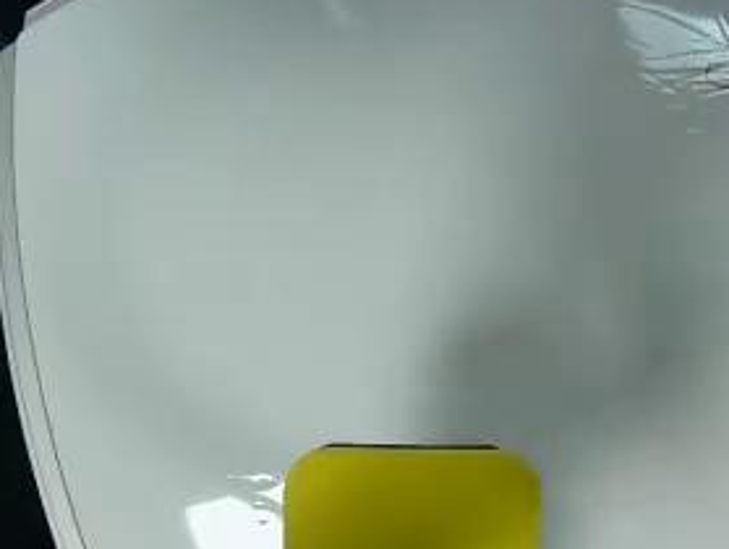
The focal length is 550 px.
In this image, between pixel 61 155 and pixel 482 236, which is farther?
pixel 61 155

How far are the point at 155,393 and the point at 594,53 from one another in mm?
239

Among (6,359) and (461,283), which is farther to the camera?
(6,359)

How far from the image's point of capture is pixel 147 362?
216mm

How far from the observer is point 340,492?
9.0 cm

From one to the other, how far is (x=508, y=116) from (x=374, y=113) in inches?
2.14

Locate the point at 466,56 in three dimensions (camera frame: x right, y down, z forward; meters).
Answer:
(0.042, -0.097, 0.225)

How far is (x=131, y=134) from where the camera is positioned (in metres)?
0.237

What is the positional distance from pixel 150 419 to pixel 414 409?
0.109 m

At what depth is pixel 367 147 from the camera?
0.221m

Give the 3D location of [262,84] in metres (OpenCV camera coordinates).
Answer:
(-0.045, -0.085, 0.233)

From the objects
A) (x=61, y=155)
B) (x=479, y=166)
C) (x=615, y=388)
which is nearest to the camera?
(x=615, y=388)

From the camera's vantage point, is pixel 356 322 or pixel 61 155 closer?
pixel 356 322

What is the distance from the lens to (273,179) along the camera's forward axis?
0.733 feet

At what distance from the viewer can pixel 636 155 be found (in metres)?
0.210

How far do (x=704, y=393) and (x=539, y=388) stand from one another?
0.236 feet

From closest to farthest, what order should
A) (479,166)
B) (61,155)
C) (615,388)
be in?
(615,388) < (479,166) < (61,155)

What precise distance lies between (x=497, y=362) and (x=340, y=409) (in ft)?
0.203

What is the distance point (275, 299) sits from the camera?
214 millimetres

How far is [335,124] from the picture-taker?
22.5cm

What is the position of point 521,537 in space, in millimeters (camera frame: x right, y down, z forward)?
(27, 45, 85)

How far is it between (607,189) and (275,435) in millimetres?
165

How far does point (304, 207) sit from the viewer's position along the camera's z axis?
0.220 meters
